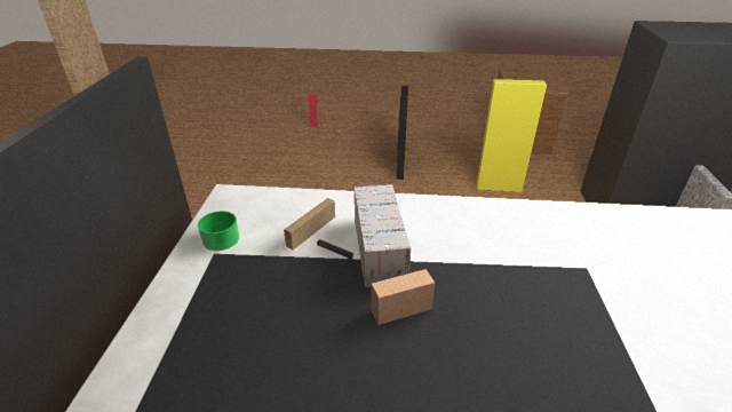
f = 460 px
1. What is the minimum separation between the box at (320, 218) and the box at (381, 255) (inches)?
1.6
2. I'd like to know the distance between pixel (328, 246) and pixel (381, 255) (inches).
5.7
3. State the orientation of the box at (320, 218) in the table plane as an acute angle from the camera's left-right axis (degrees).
55
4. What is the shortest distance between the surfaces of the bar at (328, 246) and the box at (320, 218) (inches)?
1.0
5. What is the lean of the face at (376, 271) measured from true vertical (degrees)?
0
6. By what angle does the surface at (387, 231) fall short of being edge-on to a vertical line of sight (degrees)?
90
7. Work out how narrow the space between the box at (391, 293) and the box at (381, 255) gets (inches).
1.3
